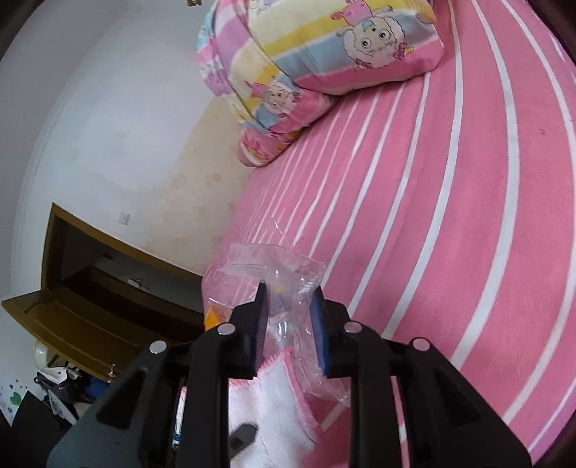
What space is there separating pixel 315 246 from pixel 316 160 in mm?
223

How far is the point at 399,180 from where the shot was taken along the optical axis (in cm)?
22.8

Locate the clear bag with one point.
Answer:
(284,268)

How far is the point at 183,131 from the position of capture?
4.782 feet

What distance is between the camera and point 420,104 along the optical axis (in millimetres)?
226

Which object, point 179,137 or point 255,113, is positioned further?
point 179,137

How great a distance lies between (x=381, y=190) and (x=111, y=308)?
3241 millimetres

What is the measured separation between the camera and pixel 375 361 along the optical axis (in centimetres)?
6.1

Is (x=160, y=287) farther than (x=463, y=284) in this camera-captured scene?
Yes

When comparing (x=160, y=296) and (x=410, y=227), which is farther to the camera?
(x=160, y=296)

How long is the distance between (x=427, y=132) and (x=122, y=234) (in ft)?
6.115

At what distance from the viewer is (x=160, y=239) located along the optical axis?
150.8 centimetres

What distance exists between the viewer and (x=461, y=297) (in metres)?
0.118

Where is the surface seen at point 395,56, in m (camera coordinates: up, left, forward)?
(0.250, -0.152, 0.216)

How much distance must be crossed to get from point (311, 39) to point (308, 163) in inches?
11.23

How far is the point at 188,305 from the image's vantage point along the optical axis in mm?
2848

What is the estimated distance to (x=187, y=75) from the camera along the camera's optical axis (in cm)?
137.6

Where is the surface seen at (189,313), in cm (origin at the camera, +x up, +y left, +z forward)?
(-108.1, 134.5, 272.3)
